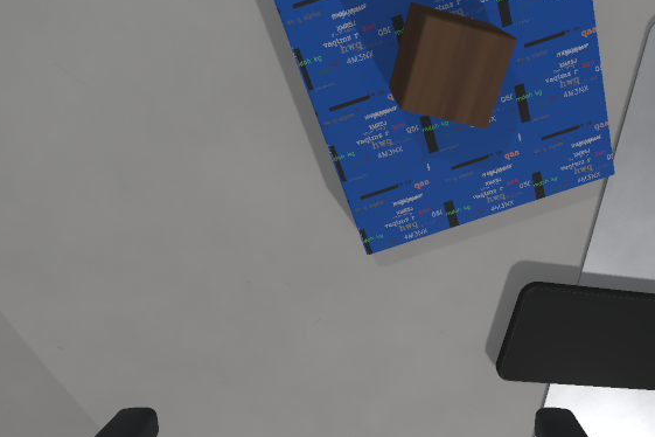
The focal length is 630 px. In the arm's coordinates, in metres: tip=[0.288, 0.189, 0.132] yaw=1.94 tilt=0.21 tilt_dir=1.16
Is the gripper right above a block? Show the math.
Block: pixel (450, 66)
Where the gripper would land: (313, 92)
Offset right in the picture ≈ 0.058 m
Offset up in the picture ≈ 0.020 m
Picture right, in the arm's axes = (cos(yaw), sin(yaw)) = (cos(1.94), sin(1.94)) = (-0.361, 0.933)
Picture up, in the arm's axes = (-sin(yaw), cos(yaw)) = (-0.933, -0.361)
Move = offset right · picture right + offset up · picture up = 0.058 · (-0.361, 0.933) + 0.020 · (-0.933, -0.361) = (-0.040, 0.047) m
Goal = tip + move = (0.288, 0.189) + (-0.040, 0.047) = (0.248, 0.236) m
Length of the move = √((-0.040)² + 0.047²) = 0.062 m
Lined up (within 0.02 m)? 0.062 ≥ 0.02, so no
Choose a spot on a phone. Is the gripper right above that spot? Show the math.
Phone: pixel (611, 338)
Where the gripper would land: (313, 92)
Offset right in the picture ≈ 0.188 m
Offset up in the picture ≈ -0.178 m
Picture right, in the arm's axes = (cos(yaw), sin(yaw)) = (cos(1.94), sin(1.94)) = (-0.361, 0.933)
Picture up, in the arm's axes = (-sin(yaw), cos(yaw)) = (-0.933, -0.361)
Move = offset right · picture right + offset up · picture up = 0.188 · (-0.361, 0.933) + (-0.178) · (-0.933, -0.361) = (0.098, 0.240) m
Goal = tip + move = (0.288, 0.189) + (0.098, 0.240) = (0.386, 0.429) m
Length of the move = √(0.098² + 0.240²) = 0.259 m
Lined up (within 0.02 m)? 0.259 ≥ 0.02, so no
